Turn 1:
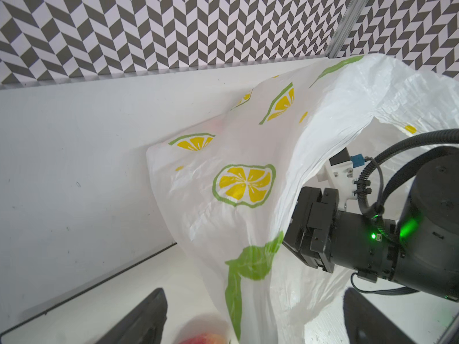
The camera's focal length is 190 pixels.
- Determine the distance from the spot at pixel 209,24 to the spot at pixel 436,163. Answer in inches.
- 20 inches
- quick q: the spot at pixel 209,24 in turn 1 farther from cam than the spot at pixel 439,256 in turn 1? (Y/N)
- Y
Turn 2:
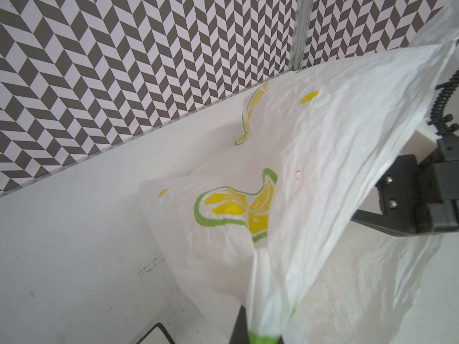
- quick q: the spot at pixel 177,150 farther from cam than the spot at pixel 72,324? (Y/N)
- Y
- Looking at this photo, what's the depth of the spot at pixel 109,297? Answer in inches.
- 11 inches
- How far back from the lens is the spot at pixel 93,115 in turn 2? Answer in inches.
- 17 inches
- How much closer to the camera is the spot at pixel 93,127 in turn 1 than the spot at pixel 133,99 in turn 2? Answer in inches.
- 3 inches
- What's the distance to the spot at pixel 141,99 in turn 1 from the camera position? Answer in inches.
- 17 inches
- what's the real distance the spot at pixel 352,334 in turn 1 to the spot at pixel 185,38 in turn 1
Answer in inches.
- 22 inches
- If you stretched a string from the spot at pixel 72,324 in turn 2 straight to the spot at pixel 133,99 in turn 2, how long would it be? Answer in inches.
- 15 inches
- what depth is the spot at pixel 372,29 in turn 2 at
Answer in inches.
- 18 inches
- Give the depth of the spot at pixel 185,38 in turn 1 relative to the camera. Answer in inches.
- 19 inches
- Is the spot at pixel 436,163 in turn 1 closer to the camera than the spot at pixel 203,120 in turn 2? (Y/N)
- Y
